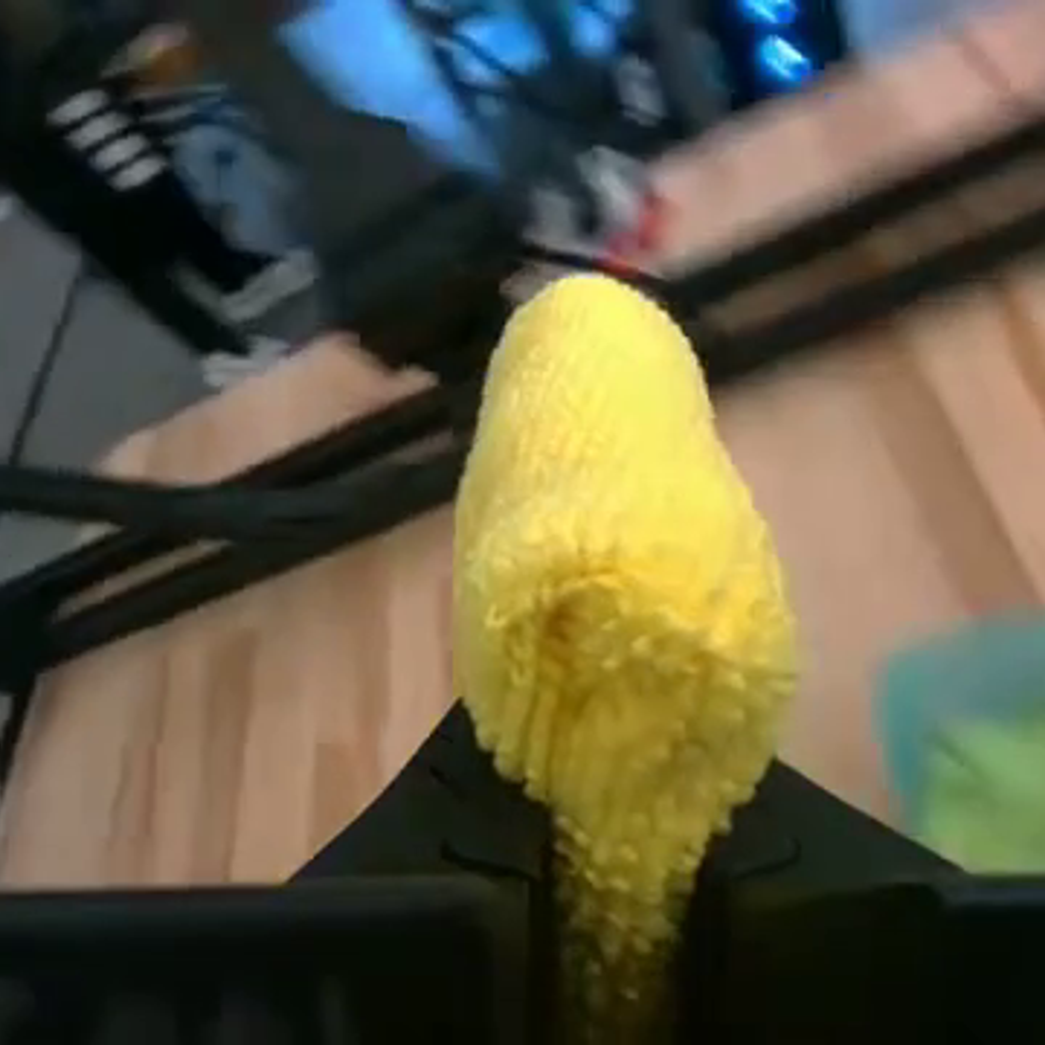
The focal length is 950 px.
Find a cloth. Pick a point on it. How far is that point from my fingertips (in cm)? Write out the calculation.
Where the fingertips would meet: pixel (586, 683), depth ≈ 10.9 cm
Cloth: pixel (625, 628), depth ≈ 6.9 cm
Ahead = object depth - fingertip depth = 6.9 - 10.9 = -4.0 cm
Right of the fingertips ≈ -0.1 cm
Down from the fingertips ≈ -1.1 cm
Straight-line distance = √(ahead² + right² + down²) = √((-4.0)² + (-0.1)² + (-1.1)²) = 4.1 cm
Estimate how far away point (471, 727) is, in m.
0.078
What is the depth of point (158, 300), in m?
2.200
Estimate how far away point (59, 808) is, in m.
0.519
